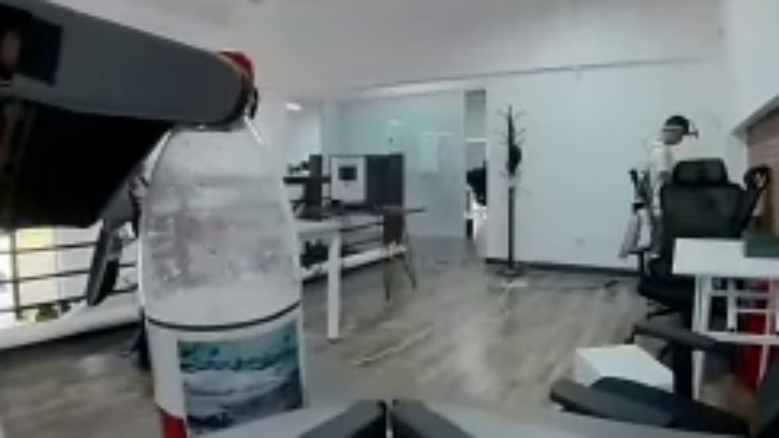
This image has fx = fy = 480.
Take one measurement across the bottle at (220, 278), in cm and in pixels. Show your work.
Physical size ≈ 5.9 cm
Opposite edges: (143, 289), (297, 268)
Size in pixels = √((297 - 143)² + (289 - 268)²) = 155 px
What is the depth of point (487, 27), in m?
5.26
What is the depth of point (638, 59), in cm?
441.3
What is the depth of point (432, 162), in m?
5.54
